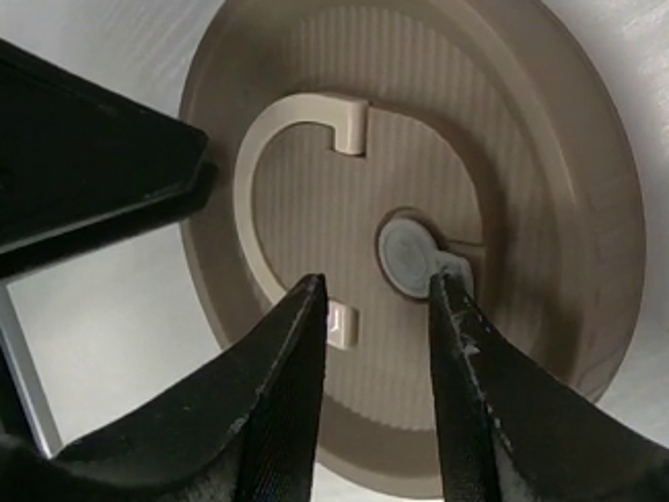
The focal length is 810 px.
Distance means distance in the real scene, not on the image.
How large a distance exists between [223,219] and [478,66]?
0.284ft

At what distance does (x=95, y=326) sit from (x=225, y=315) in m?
0.12

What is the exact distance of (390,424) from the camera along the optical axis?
0.573ft

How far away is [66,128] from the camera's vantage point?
0.16 m

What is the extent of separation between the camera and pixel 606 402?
0.15 m

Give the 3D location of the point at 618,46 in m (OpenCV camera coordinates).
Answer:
(0.049, -0.035, 0.132)

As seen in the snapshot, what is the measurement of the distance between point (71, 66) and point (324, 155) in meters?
0.14

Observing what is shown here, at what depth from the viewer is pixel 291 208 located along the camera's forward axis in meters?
0.18

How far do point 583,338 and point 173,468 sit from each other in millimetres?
85

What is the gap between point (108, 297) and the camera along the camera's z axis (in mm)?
288

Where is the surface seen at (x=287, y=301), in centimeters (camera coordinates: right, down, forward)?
(-0.7, 0.8, 12.9)

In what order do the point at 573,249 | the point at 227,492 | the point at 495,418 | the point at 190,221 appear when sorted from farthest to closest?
the point at 190,221, the point at 573,249, the point at 495,418, the point at 227,492

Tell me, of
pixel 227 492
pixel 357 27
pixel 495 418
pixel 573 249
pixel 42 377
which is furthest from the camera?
pixel 42 377

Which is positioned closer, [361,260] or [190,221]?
[361,260]

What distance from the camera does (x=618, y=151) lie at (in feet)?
0.43

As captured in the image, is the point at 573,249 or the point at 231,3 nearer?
the point at 573,249

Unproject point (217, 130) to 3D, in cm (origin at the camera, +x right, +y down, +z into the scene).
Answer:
(-2.8, -2.9, 19.1)

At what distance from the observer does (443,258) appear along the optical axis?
148mm

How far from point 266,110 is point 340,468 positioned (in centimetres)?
8.0

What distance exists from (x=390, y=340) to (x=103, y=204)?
0.06 m

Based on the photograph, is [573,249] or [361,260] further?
[361,260]

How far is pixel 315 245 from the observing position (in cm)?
17.6

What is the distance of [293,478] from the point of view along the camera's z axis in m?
0.10
